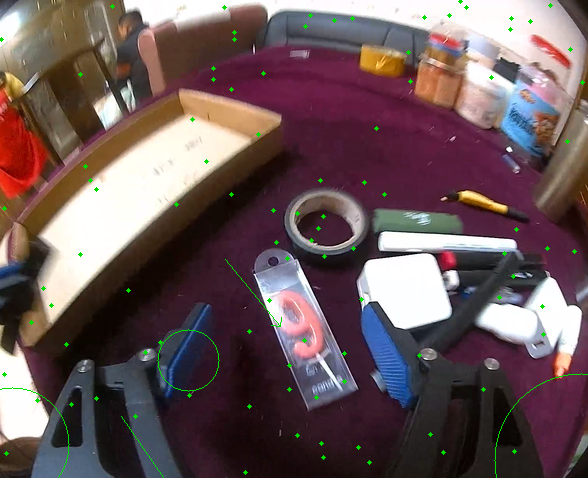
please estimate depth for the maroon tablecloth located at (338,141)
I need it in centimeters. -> roughly 23.2 cm
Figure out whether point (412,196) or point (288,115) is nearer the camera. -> point (412,196)
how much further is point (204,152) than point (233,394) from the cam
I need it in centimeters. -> roughly 11.1 cm
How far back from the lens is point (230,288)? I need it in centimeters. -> roughly 14.5 cm
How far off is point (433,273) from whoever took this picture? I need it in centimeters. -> roughly 12.4 cm
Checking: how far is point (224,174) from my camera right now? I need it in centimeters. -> roughly 16.9 cm
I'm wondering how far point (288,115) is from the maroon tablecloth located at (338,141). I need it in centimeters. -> roughly 7.8 cm
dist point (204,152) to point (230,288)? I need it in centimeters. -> roughly 14.8 cm
